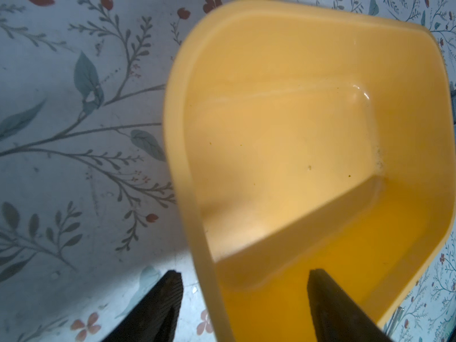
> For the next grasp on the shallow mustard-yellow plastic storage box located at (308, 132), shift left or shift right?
right
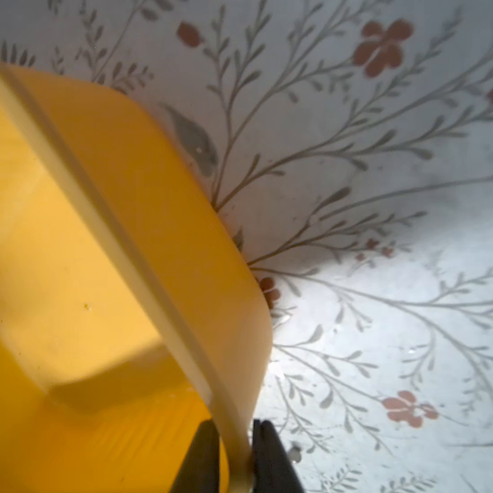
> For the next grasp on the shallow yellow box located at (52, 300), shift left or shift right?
left
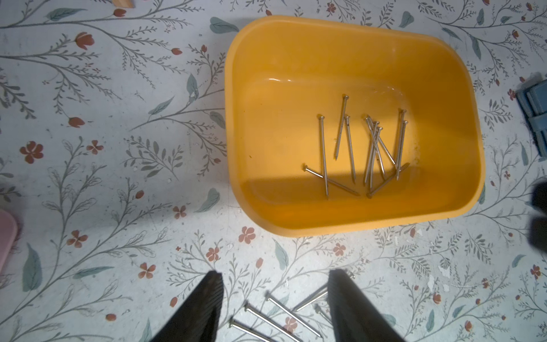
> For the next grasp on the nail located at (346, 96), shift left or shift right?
right
